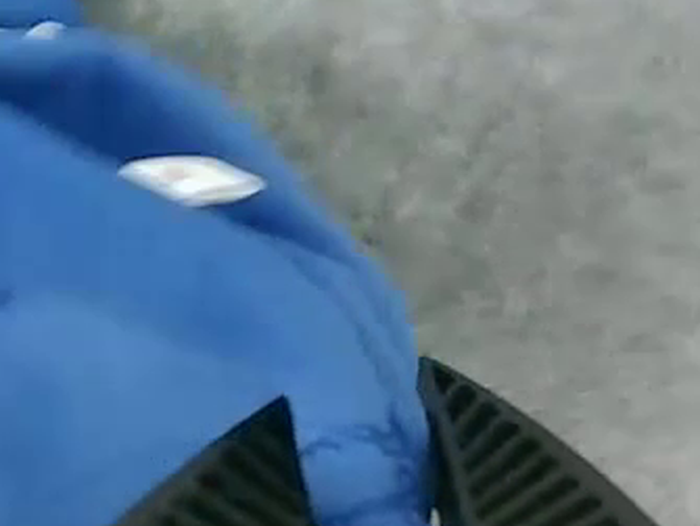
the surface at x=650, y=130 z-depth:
30 cm
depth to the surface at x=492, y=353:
29 cm
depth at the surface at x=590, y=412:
30 cm
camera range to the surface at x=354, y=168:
28 cm
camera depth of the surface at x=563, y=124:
29 cm
